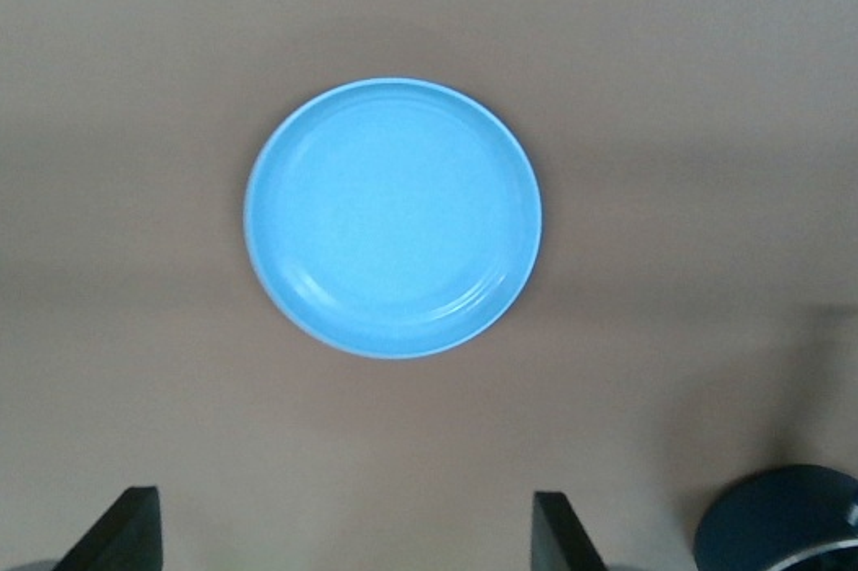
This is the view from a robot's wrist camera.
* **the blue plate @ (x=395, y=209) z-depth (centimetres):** 44.2
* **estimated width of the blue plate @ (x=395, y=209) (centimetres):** 20.4
